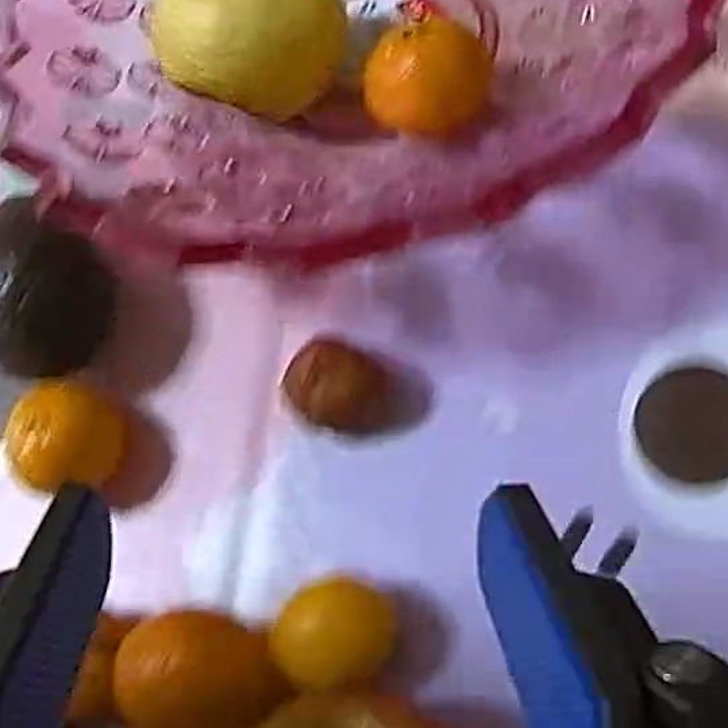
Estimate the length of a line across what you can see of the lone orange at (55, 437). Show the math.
Actual span ~ 4.2 cm
Endpoints: (3, 437), (130, 437)
Span in the image = 130 - 3 = 127 px
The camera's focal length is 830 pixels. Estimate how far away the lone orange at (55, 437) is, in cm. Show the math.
Depth = focal length * actual span / span in the image = 830 * 4.2 / 127 = 27.4 cm
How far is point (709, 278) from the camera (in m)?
0.240
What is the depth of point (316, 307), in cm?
28.1
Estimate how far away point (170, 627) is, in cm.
20.9
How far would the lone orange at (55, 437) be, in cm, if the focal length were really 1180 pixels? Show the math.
Depth = focal length * actual span / span in the image = 1180 * 4.2 / 127 = 39.0 cm
